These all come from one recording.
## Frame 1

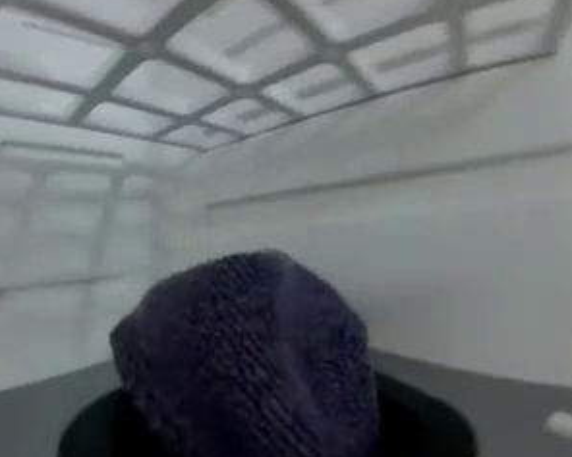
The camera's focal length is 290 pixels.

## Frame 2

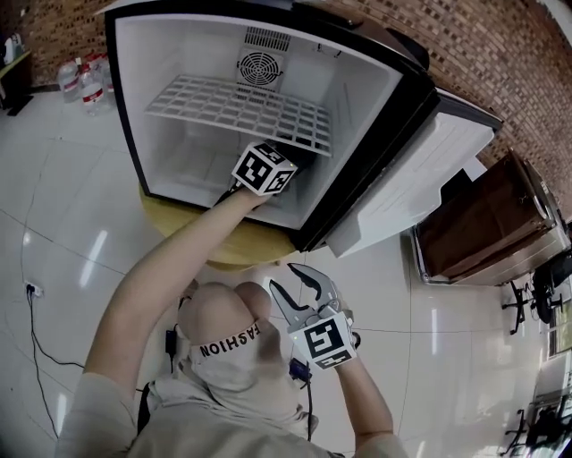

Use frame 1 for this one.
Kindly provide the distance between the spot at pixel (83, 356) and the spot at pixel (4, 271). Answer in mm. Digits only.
48

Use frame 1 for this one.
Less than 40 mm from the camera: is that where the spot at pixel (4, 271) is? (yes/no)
No.

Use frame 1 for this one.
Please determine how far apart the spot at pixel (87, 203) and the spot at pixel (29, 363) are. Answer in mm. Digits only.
70

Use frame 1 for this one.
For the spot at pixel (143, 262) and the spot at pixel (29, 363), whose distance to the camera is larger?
spot at pixel (143, 262)

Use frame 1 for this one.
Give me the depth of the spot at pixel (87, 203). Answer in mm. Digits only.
106

